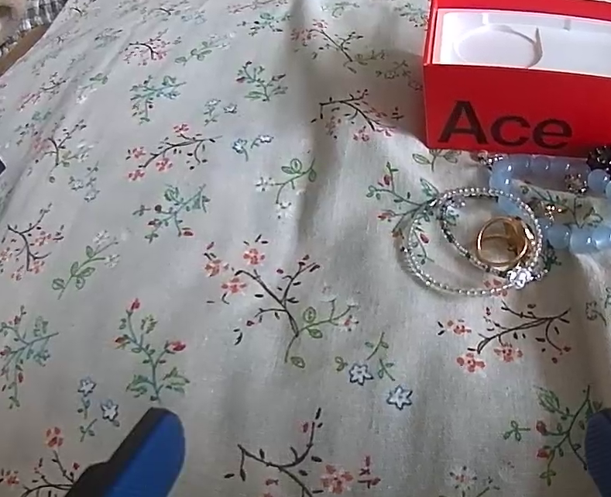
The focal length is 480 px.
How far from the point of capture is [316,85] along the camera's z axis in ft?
0.968

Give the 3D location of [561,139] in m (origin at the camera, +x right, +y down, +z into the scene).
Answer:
(0.135, -0.061, 0.225)

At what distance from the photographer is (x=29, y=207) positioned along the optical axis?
0.281m

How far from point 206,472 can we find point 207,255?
10.7 centimetres

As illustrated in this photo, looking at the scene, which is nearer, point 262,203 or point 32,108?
point 262,203

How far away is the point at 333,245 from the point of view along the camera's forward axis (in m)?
0.231

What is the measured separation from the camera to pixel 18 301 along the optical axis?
23.7 cm

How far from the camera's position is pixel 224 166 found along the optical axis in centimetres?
27.0

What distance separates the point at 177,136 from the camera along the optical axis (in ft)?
0.962

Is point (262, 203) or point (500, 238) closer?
point (500, 238)

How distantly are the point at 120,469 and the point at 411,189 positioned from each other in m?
0.192

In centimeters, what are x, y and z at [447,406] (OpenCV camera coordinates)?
(5.3, 6.0, 16.9)

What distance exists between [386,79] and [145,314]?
7.94 inches

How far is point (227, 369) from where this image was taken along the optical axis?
0.196 metres

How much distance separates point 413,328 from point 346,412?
46 millimetres

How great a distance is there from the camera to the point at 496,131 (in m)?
0.235

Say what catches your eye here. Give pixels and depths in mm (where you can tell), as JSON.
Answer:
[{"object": "blue bead bracelet", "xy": [571, 209]}, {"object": "clear bead bracelet", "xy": [455, 255]}, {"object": "open red box", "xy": [579, 104], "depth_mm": 203}]

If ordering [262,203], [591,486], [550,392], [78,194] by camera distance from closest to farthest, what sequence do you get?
[591,486] → [550,392] → [262,203] → [78,194]
